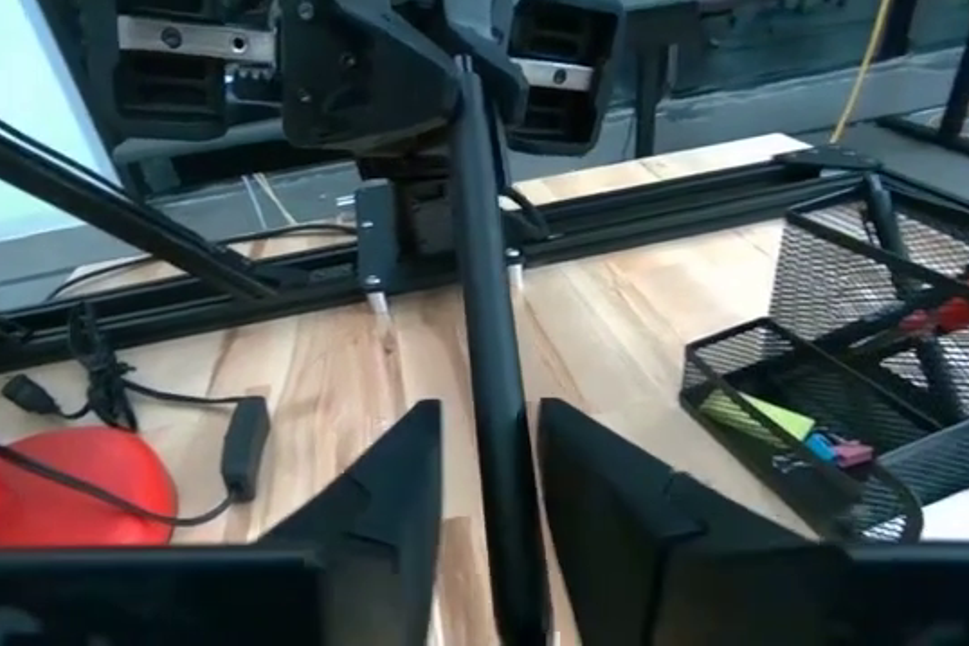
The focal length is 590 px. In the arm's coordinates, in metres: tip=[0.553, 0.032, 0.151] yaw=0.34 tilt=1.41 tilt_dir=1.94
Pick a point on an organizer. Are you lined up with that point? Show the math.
Organizer: pixel (836, 367)
Going straight down, the gripper lands at: (499, 421)
Gap right in the image ~ 0.168 m
Gap up in the image ~ 0.154 m
Image right, in the arm's axes = (cos(yaw), sin(yaw)) = (cos(0.34), sin(0.34)) = (0.943, 0.333)
Image up, in the arm's axes = (-sin(yaw), cos(yaw)) = (-0.333, 0.943)
Move = gap right * image right + gap up * image up = 0.168 * (0.943, 0.333) + 0.154 * (-0.333, 0.943) = (0.107, 0.201) m
Goal = tip + move = (0.553, 0.032) + (0.107, 0.201) = (0.660, 0.233) m
Distance to move = sqrt(0.107**2 + 0.201**2) = 0.228 m
Lined up (within 0.02 m)? 0.228 >= 0.02, so no
